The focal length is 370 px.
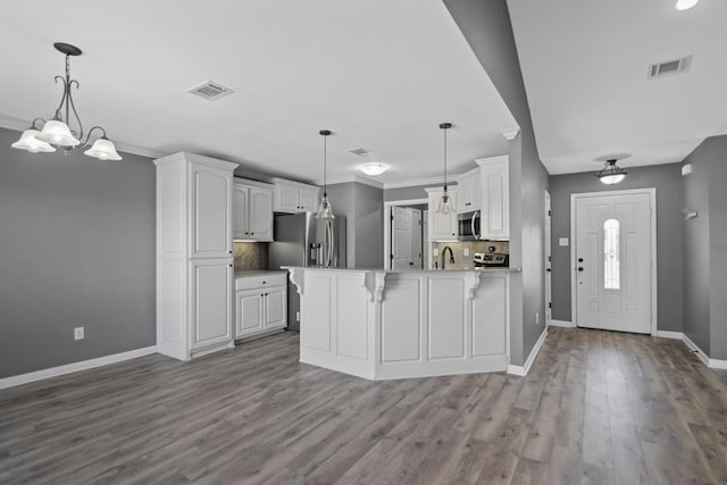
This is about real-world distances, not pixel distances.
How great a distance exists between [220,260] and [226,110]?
2.01m

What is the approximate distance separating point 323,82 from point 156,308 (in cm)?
343

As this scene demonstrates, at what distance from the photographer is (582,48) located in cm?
330

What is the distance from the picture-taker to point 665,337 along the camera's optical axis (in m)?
5.20

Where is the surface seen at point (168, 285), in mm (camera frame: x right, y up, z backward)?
(-2264, -502, -4332)

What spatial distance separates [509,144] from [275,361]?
3.37 m

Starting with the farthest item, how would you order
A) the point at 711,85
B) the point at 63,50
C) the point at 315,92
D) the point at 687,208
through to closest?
the point at 687,208, the point at 711,85, the point at 315,92, the point at 63,50

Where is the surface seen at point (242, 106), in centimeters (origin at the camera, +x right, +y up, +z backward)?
(-99, 112, -305)

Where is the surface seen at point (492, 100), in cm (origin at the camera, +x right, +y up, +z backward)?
(101, 111, -291)

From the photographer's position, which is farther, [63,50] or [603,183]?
[603,183]

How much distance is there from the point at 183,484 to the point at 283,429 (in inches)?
28.2

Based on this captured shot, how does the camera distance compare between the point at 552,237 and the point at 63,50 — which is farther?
the point at 552,237

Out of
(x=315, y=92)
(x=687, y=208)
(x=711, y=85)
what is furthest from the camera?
(x=687, y=208)

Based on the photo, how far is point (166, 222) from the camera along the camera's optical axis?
435cm

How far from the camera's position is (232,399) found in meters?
3.07

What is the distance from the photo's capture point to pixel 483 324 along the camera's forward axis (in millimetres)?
3760

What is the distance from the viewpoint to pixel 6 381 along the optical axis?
3.31m

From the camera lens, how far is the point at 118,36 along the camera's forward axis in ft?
6.73

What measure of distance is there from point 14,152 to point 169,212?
1.40 meters

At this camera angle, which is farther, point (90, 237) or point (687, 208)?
point (687, 208)

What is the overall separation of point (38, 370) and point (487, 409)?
407 cm

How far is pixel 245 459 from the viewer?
2.19m

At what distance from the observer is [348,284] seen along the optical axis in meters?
3.73
